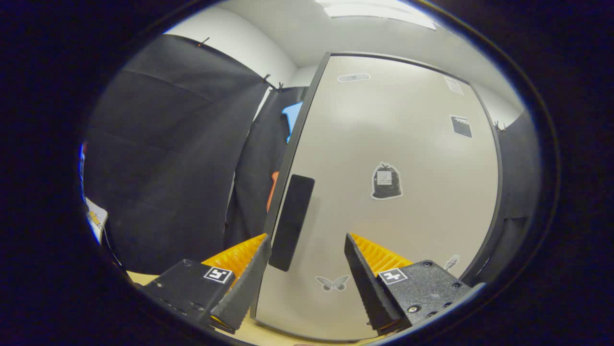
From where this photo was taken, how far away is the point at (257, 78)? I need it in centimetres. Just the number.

87.0

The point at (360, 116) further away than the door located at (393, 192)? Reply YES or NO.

YES

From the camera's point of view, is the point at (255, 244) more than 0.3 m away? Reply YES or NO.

NO

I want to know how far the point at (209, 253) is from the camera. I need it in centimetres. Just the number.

66.5

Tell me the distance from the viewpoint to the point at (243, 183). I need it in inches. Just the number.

31.0

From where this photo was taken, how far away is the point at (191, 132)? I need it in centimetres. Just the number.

60.3

